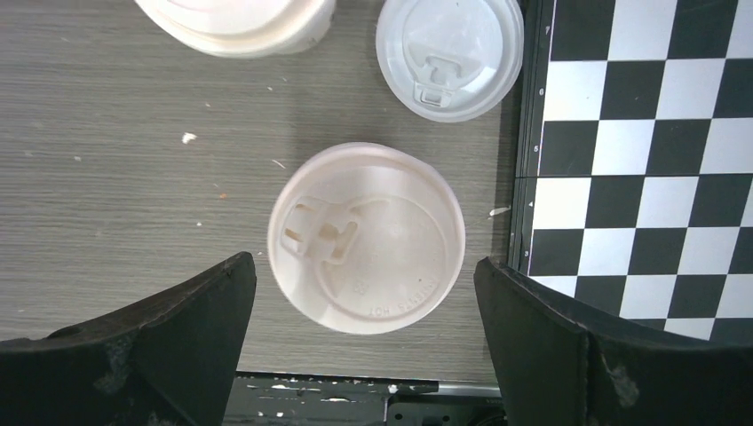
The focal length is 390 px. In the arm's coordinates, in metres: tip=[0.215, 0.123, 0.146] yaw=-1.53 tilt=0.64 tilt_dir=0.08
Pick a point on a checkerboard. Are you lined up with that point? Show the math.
Checkerboard: pixel (634, 197)
Going straight down, the gripper lands at: (365, 251)
Error right in the image ≈ 0.177 m
Error up in the image ≈ 0.007 m
Image right, in the arm's axes = (cos(yaw), sin(yaw)) = (cos(-1.53), sin(-1.53)) = (0.041, -0.999)
Image up, in the arm's axes = (-sin(yaw), cos(yaw)) = (0.999, 0.041)
Move = error right × image right + error up × image up = 0.177 × (0.041, -0.999) + 0.007 × (0.999, 0.041) = (0.014, -0.177) m
Goal = tip + move = (0.215, 0.123) + (0.014, -0.177) = (0.229, -0.054) m
Length of the move = √(0.014² + (-0.177)²) = 0.178 m
Lined up (within 0.02 m)? 0.178 ≥ 0.02, so no
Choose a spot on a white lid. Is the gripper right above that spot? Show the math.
White lid: pixel (447, 40)
Going straight down, the gripper lands at: (365, 251)
Error right in the image ≈ 0.048 m
Error up in the image ≈ 0.105 m
Image right, in the arm's axes = (cos(yaw), sin(yaw)) = (cos(-1.53), sin(-1.53)) = (0.041, -0.999)
Image up, in the arm's axes = (-sin(yaw), cos(yaw)) = (0.999, 0.041)
Move = error right × image right + error up × image up = 0.048 × (0.041, -0.999) + 0.105 × (0.999, 0.041) = (0.107, -0.044) m
Goal = tip + move = (0.215, 0.123) + (0.107, -0.044) = (0.322, 0.079) m
Length of the move = √(0.107² + (-0.044)²) = 0.116 m
Lined up (within 0.02 m)? 0.116 ≥ 0.02, so no
